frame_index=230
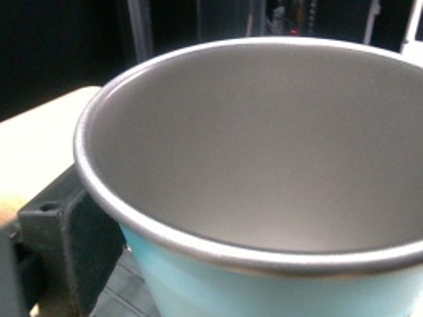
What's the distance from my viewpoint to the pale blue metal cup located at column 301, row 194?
13.5 cm.
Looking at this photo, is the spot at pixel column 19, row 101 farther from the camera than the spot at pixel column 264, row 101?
Yep.
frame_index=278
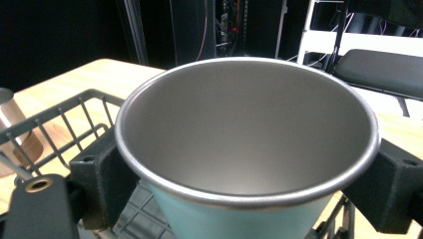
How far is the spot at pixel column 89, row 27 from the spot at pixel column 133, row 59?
32.1 cm.
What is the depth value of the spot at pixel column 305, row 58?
187.3 cm.
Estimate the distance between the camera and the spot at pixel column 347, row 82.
86.1 cm.
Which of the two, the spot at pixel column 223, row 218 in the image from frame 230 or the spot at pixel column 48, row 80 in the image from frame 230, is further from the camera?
The spot at pixel column 48, row 80 in the image from frame 230.
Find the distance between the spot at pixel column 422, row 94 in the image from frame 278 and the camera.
73.4 cm.
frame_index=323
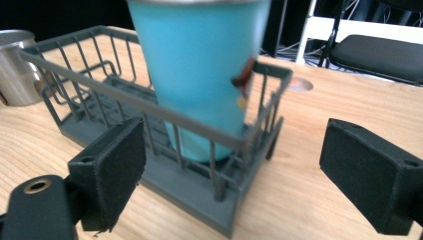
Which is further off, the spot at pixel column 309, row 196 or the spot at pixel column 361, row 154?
The spot at pixel column 309, row 196.
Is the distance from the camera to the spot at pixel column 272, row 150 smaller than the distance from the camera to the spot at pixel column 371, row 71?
Yep.
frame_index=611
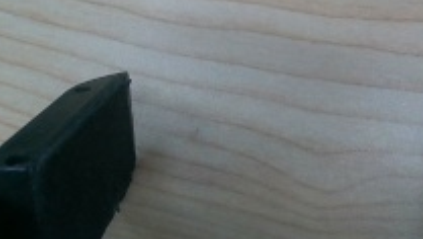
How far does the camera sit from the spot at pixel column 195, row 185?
10.3 cm.
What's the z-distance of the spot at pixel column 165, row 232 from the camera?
10.0 cm.
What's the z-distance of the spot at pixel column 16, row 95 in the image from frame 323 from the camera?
29.5 cm.
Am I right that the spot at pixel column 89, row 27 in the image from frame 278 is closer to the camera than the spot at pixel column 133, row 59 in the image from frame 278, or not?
Yep.
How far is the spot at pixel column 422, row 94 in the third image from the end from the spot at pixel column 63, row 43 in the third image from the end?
157.8 cm.
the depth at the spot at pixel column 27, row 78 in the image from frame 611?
12.0 cm.
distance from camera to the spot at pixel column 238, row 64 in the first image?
11.7 cm.
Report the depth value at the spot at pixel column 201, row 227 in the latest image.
9.9 cm.
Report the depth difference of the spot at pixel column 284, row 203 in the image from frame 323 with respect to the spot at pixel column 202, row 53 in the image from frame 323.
8.1 cm.
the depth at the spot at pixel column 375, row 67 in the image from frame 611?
10.8 cm.
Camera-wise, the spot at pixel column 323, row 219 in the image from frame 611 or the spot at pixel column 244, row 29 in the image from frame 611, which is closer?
The spot at pixel column 323, row 219 in the image from frame 611.
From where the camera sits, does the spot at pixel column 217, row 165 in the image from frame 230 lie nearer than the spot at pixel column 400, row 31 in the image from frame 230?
Yep.
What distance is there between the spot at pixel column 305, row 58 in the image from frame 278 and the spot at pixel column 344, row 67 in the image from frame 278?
107.4 cm.
